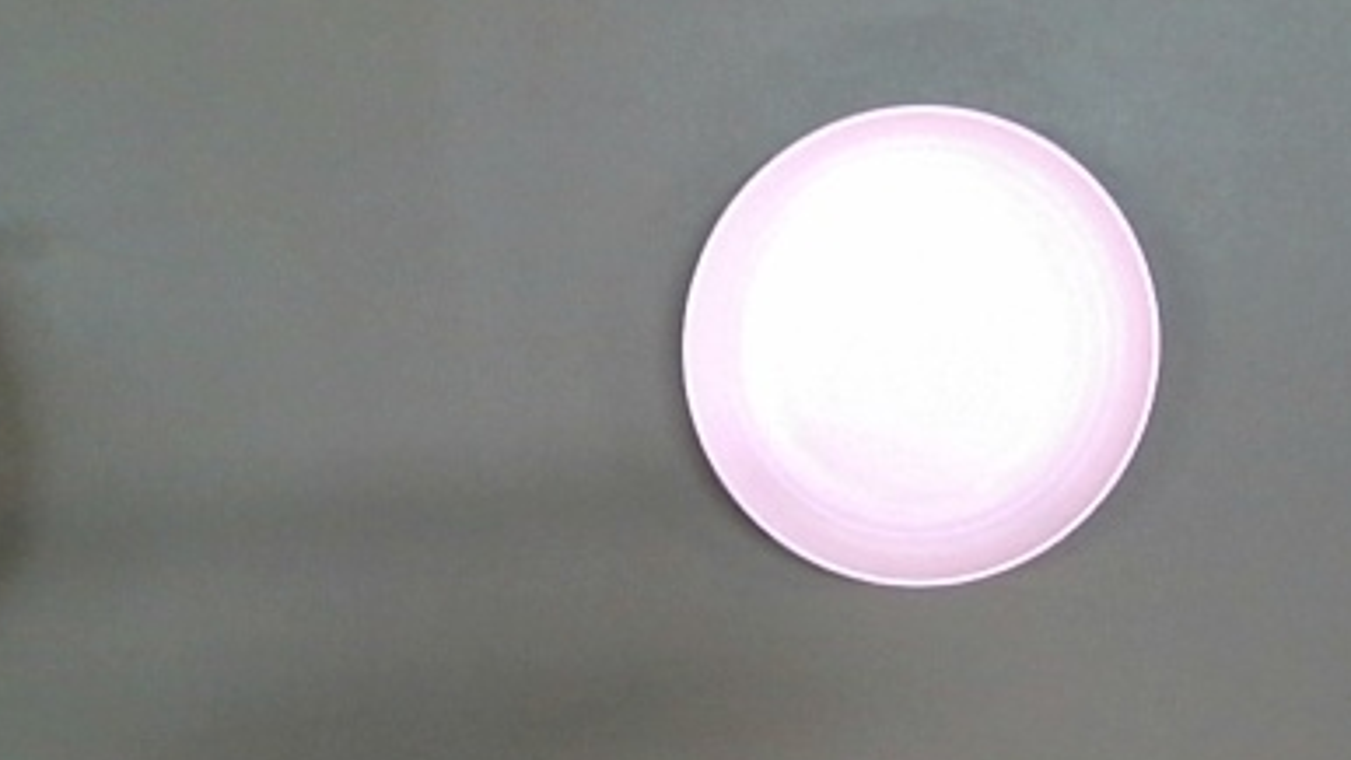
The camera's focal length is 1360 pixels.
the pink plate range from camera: 57.3 cm
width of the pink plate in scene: 20.0 cm
